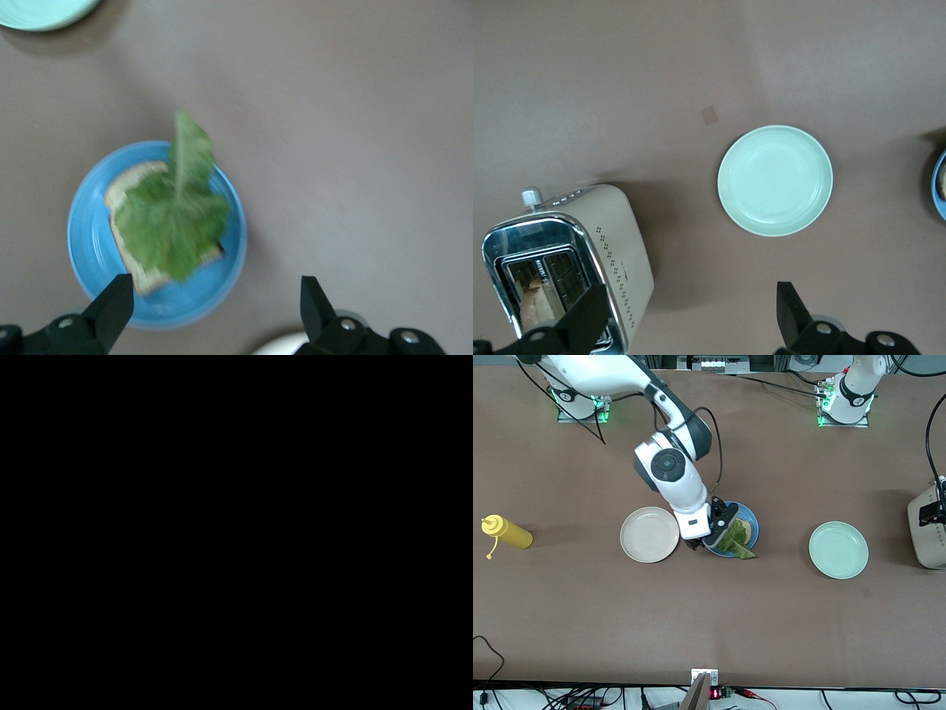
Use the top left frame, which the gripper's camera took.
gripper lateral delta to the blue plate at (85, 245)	left 16.1 centimeters
